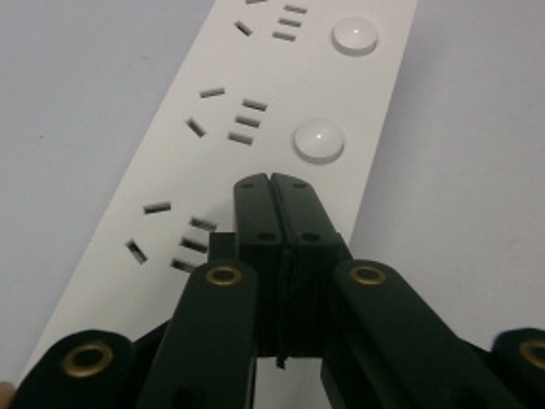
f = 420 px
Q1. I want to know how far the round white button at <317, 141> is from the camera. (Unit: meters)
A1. 0.121 m.

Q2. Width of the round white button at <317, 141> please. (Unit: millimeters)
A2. 14 mm.

